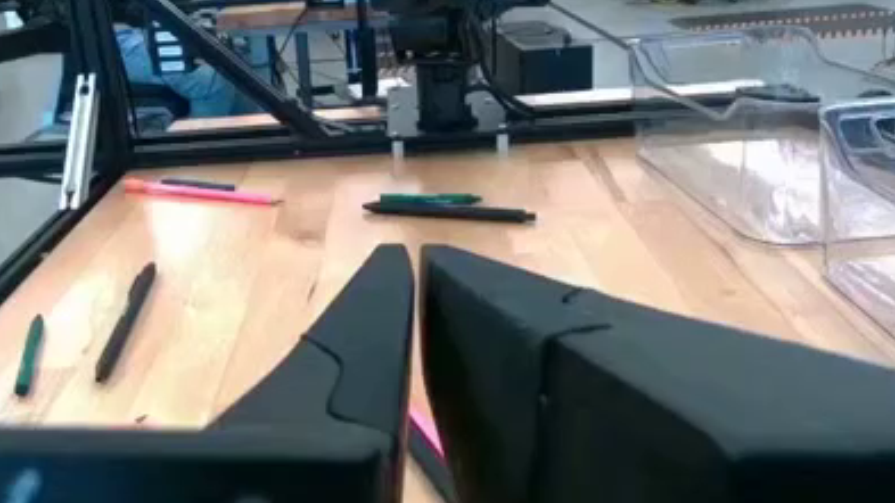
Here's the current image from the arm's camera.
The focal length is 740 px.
Ignoring sideways offset, the black pencil at (x=112, y=349) is ahead of the fingertips along the approach axis by 29.3 cm.
The lateral move that lines the hand up with the black pencil at (x=112, y=349) is 15.6 cm left.
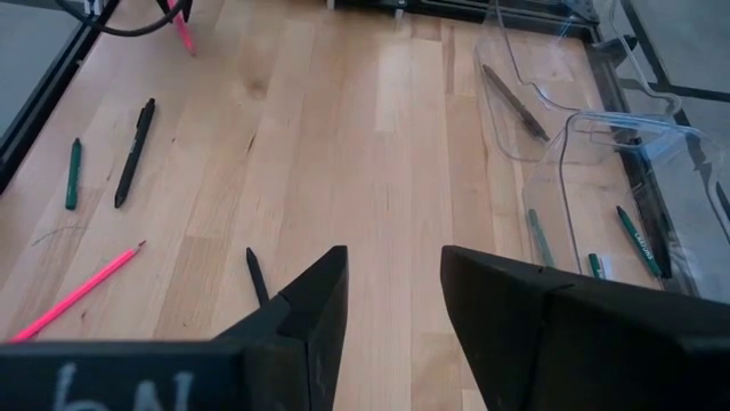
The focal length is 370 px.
Ignoring sideways offset, the pink pencil at (x=47, y=319) is ahead of the fingertips along the approach axis by 16.9 cm.
The lateral move that lines the hand up with the black pen at (x=148, y=112) is 26.9 cm left.
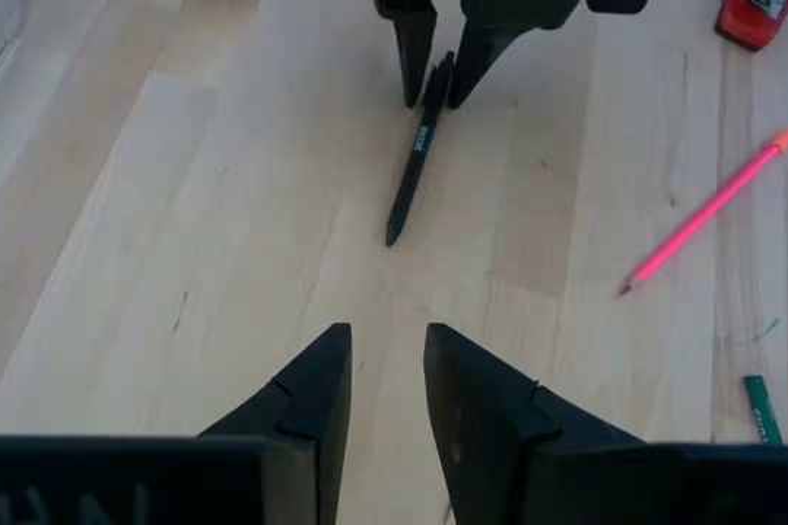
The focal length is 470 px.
Ignoring sideways offset, the pink pencil at (x=785, y=139) is ahead of the fingertips along the approach axis by 23.6 cm.
The lateral move that lines the hand up with the pink pencil at (x=785, y=139) is 28.9 cm right.
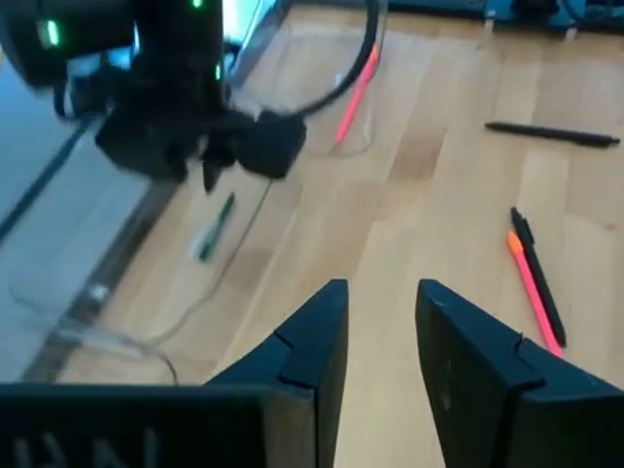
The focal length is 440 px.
Ignoring sideways offset, the pink pencil at (x=514, y=242) is ahead of the fingertips along the approach axis by 31.0 cm.
The lateral move that lines the hand up with the pink pencil at (x=514, y=242) is 15.7 cm right.
